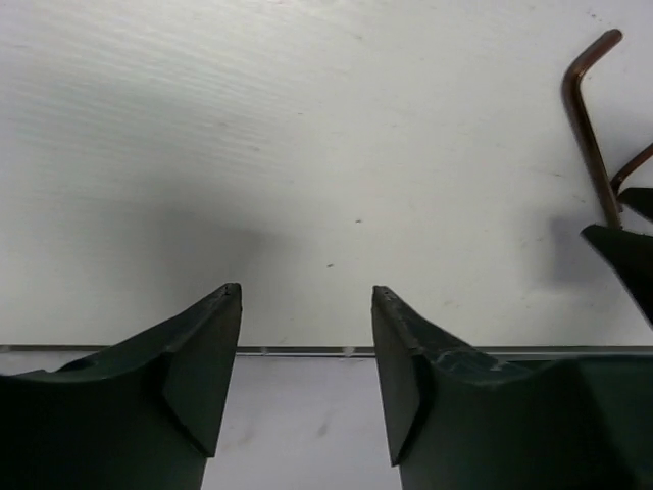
Approach-axis distance from fingertips to the brown hex key seen at [606, 188], please.
Answer:
Approx. 139 millimeters.
Identify whether the brown hex key seen at [606, 188] is left or right of the gripper in the image.
Answer:
Going by the photo, right.
